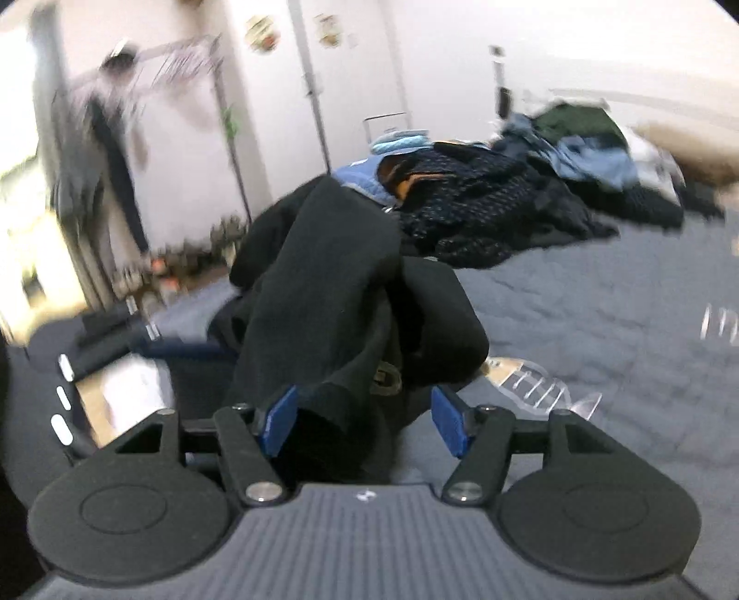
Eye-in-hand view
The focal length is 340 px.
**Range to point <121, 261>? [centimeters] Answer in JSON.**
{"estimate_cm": 173.8}

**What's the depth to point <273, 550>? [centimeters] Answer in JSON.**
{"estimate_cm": 4.2}

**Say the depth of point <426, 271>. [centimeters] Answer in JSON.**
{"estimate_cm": 32.7}

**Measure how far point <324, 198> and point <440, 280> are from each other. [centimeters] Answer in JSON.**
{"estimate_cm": 13.7}

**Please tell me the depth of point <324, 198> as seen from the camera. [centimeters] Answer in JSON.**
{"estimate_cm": 27.8}

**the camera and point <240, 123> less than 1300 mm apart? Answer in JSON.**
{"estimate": false}

